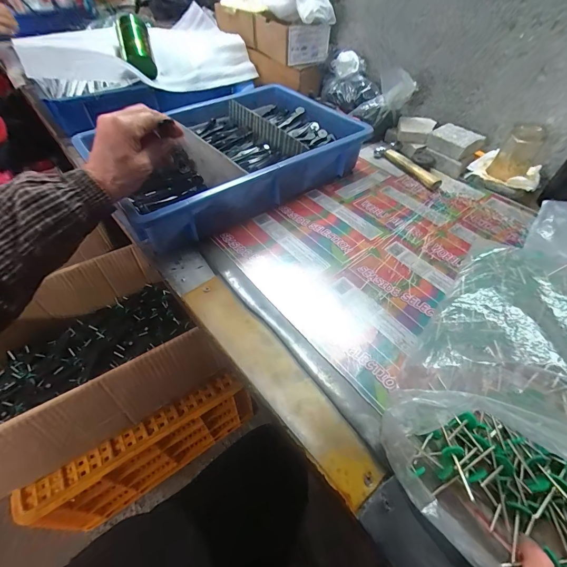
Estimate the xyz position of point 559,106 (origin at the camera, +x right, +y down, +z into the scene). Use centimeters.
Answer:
(45.1, -29.0, 49.4)

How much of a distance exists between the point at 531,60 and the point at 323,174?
37.8cm

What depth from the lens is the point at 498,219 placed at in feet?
1.643

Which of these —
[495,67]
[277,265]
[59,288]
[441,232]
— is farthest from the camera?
[59,288]

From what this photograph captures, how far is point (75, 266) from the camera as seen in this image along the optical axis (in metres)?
0.628

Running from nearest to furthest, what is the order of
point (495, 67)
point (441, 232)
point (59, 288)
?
point (441, 232), point (495, 67), point (59, 288)

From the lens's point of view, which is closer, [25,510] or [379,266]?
[379,266]

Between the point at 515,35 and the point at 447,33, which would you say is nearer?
the point at 515,35

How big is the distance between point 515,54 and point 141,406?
863mm

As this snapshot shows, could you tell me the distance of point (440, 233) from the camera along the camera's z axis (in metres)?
0.475

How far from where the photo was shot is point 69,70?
670 millimetres

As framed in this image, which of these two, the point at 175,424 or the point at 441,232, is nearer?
the point at 441,232

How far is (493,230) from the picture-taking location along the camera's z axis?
1.582ft

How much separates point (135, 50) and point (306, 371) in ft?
2.896

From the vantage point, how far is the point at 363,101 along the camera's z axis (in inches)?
25.66

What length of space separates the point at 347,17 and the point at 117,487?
1197 millimetres

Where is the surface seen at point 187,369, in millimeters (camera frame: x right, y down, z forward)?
(-170, 153, 537)

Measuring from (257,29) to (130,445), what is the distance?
0.973 m

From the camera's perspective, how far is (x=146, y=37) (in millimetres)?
691

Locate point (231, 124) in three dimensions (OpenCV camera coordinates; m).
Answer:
(-0.104, -0.319, 0.607)

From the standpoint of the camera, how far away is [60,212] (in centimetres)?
31.1

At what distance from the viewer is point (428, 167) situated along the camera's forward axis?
594mm

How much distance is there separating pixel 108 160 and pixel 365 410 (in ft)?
1.238
